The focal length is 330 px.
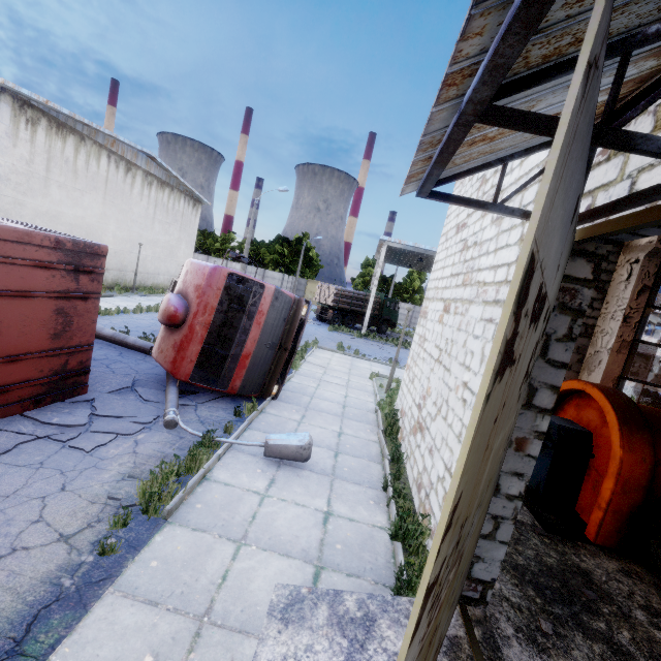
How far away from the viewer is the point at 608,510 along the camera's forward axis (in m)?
4.93

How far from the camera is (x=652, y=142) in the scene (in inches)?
67.7

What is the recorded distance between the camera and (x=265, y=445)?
596 centimetres

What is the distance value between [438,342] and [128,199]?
863 inches

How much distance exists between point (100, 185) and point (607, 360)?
78.4 ft

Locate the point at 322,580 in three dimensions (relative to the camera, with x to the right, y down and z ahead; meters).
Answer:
(-0.09, 2.94, 3.88)

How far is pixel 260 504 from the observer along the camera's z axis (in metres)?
4.91

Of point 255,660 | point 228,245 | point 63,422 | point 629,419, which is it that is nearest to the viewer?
point 255,660

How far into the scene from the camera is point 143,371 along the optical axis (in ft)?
29.4

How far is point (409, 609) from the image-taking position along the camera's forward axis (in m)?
3.44

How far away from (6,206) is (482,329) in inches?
757

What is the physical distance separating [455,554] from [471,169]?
124 inches

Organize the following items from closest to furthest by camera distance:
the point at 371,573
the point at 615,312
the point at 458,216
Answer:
the point at 371,573 < the point at 458,216 < the point at 615,312

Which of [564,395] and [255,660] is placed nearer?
[255,660]

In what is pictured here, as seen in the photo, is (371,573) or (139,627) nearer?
(139,627)

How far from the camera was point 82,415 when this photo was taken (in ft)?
19.7

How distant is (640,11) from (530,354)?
68.2 inches

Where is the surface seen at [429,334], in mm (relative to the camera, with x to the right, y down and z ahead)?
(2364, 87, 7922)

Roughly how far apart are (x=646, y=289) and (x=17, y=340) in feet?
43.0

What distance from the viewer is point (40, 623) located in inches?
112

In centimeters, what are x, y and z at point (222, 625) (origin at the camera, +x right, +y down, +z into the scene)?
(-103, 281, 315)

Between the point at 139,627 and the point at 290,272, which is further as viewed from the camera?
the point at 290,272

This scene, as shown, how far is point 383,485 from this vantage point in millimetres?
5965
